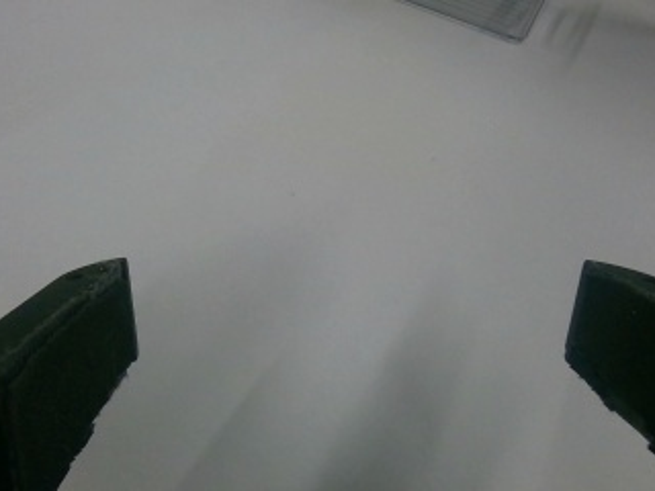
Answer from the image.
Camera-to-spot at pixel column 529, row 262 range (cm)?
18.8
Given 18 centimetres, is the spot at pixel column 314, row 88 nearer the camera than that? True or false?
False.
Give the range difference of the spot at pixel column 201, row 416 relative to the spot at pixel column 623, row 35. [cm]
-19.5
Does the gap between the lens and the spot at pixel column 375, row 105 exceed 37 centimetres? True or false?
False.
